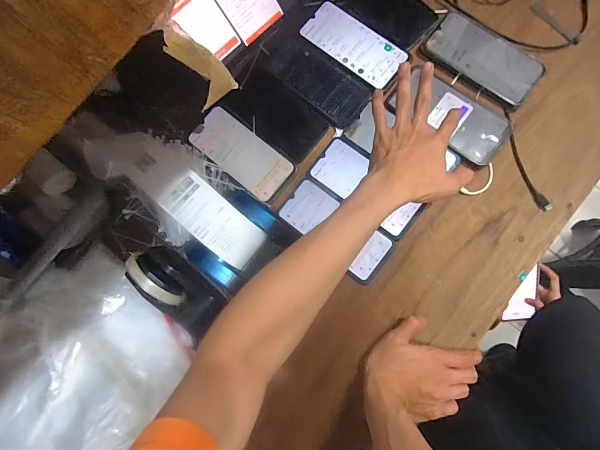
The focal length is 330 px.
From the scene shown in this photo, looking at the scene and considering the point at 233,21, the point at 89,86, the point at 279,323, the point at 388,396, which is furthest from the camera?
the point at 233,21

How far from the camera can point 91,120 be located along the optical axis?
45.6 cm

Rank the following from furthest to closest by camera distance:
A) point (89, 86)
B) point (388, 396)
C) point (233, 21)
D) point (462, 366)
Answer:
point (233, 21)
point (462, 366)
point (388, 396)
point (89, 86)

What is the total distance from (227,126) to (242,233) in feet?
0.641

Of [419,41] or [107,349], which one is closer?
[107,349]

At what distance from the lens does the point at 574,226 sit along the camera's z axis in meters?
1.171

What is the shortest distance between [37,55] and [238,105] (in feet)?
1.262

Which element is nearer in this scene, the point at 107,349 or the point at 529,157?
the point at 107,349

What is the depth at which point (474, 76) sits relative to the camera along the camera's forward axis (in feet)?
1.600

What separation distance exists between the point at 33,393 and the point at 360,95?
1.887ft

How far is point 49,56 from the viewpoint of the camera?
0.131 metres

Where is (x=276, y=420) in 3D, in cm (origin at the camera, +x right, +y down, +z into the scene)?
(-3.0, 25.4, 42.5)

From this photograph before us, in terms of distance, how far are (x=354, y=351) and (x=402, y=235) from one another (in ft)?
0.568

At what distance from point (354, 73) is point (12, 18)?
1.480ft

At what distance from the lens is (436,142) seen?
39.3 centimetres

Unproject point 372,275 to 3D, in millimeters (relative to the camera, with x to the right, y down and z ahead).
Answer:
(101, 71, 458)

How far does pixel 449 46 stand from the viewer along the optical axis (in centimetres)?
48.9

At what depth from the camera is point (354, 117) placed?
0.493m

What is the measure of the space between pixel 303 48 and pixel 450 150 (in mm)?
270

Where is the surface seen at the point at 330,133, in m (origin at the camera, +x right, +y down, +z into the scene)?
(0.046, -0.136, 0.493)

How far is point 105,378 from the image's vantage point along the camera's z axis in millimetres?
405

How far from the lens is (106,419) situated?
376 millimetres
